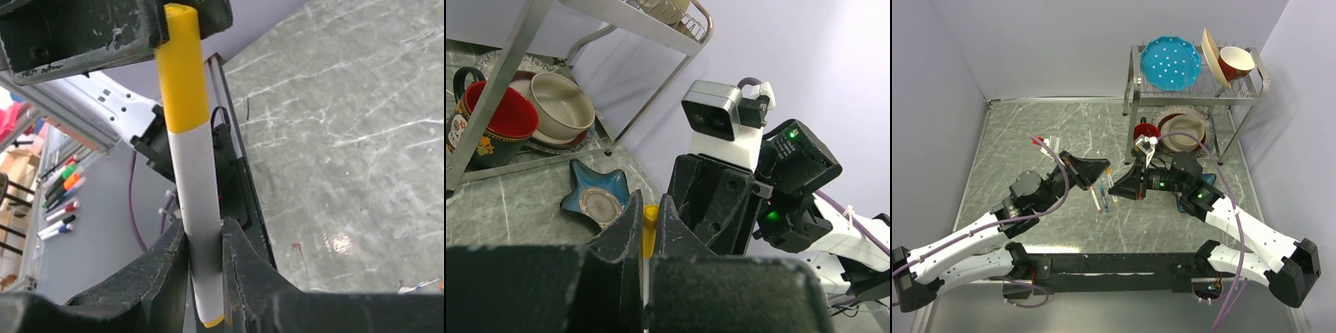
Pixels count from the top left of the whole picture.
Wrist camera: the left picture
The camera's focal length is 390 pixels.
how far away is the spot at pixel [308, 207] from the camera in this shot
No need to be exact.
0.47 metres
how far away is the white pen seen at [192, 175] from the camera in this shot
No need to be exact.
0.12 metres
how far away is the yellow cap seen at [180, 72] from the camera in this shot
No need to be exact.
0.10 metres
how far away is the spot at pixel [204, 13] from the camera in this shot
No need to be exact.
0.09 metres
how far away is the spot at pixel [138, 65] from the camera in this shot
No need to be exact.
0.75 metres
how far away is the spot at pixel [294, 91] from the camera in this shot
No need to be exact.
0.58 metres
